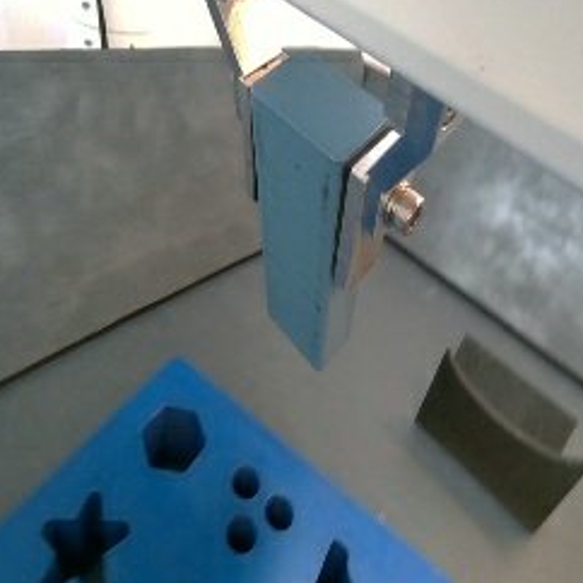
What is the distance between the camera and the surface at column 44, row 56?
Answer:
349 mm.
For the log: distance between the surface at column 396, row 169 and the surface at column 239, row 258?
Answer:
386 mm.
Give me the difference in range between the surface at column 239, row 258 and the surface at column 396, row 169, the first being farther.
Answer:
373 mm.
Who's closer to the camera, the surface at column 391, row 271 or the surface at column 215, row 80?
Answer:
The surface at column 215, row 80.
how about the surface at column 490, row 410, is it farther than 200 mm from the camera
Answer yes or no.
Answer:
Yes.
Tell me how far it is between the surface at column 44, row 56 and the surface at column 391, row 271.
Answer:
456 mm.
What is the distance between the camera and the surface at column 85, row 304?
Answer:
354 mm.
